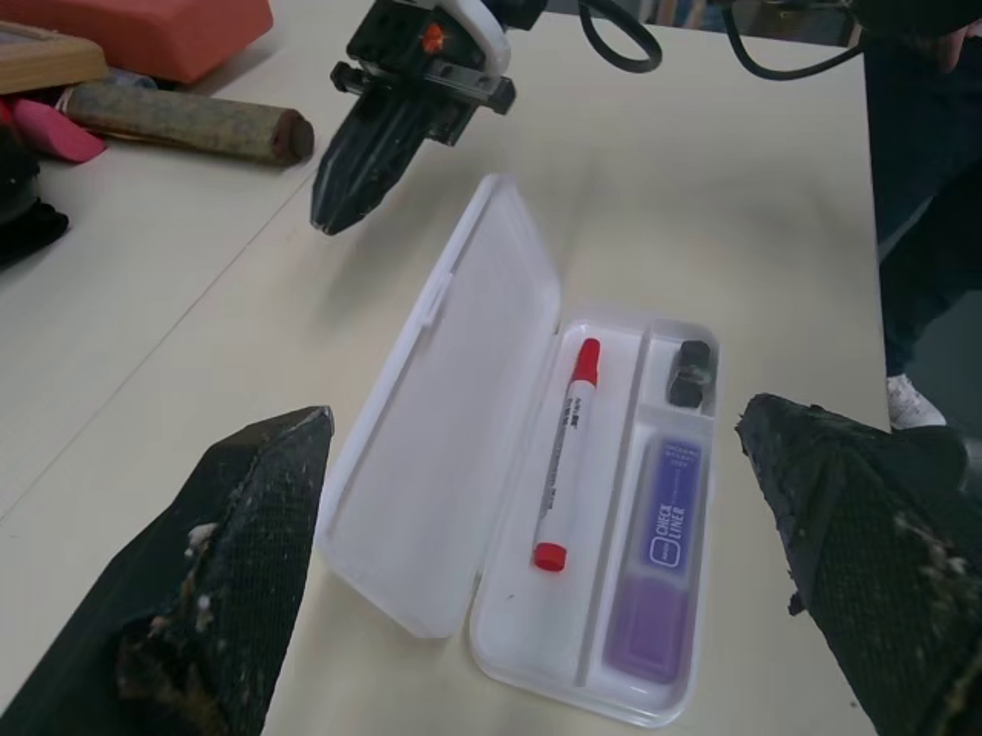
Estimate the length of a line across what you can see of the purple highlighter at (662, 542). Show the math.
True size ≈ 10.8 cm
Opposite edges: (639, 675), (680, 442)
Size in the image = √((680 − 639)² + (675 − 442)²) = 237 px
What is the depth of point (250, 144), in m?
0.42
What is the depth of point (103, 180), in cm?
44.7
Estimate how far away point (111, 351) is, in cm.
34.8
